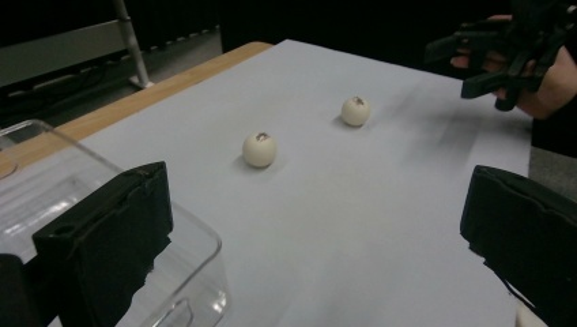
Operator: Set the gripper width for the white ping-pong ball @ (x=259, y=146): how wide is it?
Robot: I'd put it at 4 centimeters.
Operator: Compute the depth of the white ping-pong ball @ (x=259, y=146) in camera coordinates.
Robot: It's 33 centimeters away.
